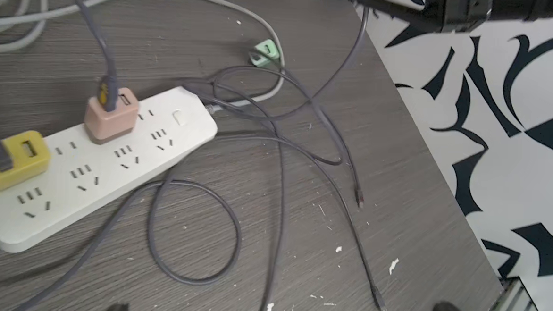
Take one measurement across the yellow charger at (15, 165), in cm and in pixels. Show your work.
Actual size ≈ 3.4 cm
Endpoints: (4, 139), (23, 182)
Size in pixels = sqrt((23 - 4)^2 + (182 - 139)^2) = 47 px
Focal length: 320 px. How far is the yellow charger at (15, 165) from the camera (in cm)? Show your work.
Depth = focal length * actual size / size in pixels = 320 * 3.4 / 47 = 23.1 cm
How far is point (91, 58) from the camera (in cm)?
38.0
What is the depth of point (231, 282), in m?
0.36
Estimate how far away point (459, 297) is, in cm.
56.0
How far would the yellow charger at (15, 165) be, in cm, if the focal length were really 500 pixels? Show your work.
Depth = focal length * actual size / size in pixels = 500 * 3.4 / 47 = 36.2 cm
